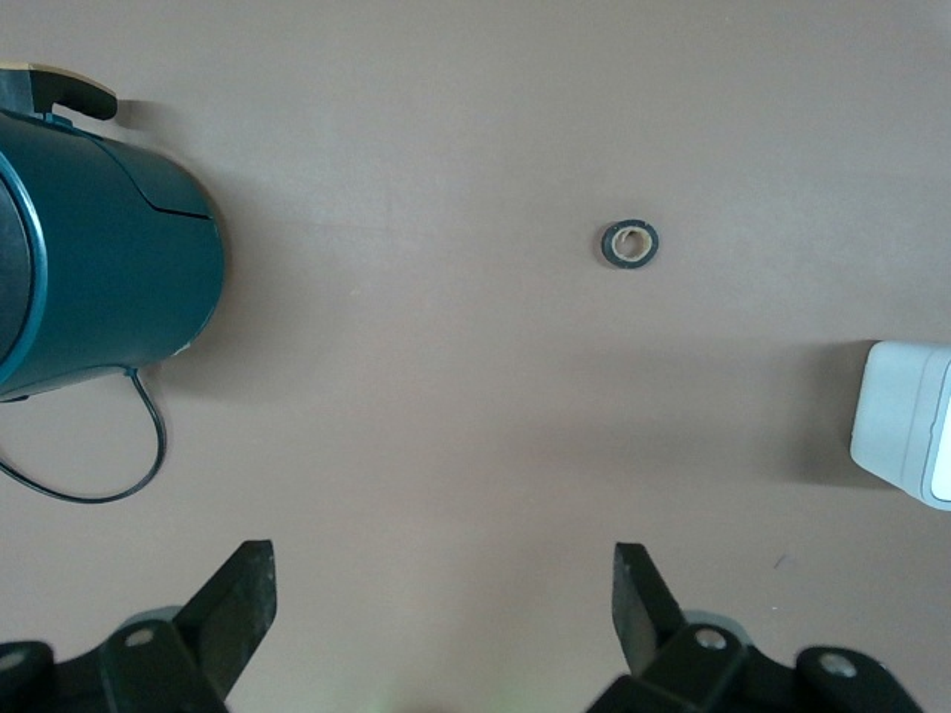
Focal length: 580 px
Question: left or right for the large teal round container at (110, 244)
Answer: Left.

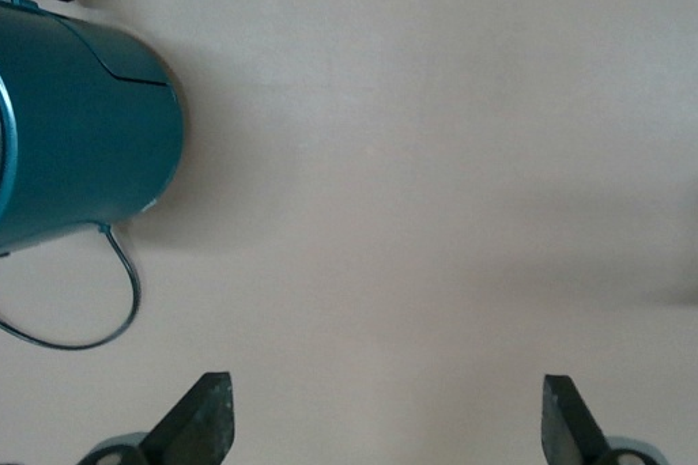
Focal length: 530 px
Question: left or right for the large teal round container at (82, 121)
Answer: Left.

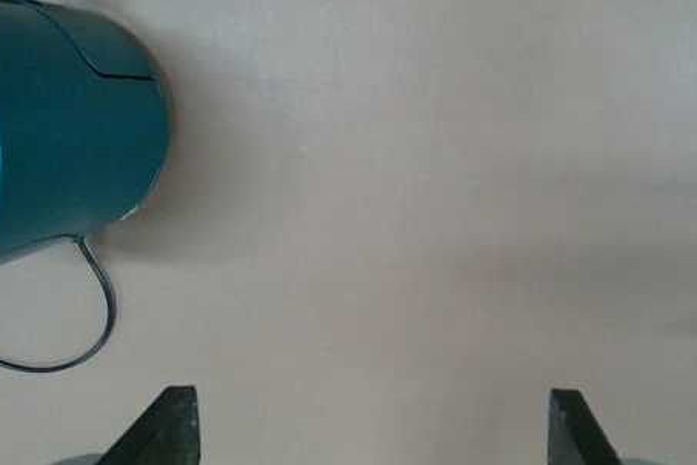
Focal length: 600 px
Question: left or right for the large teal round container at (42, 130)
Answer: Left.

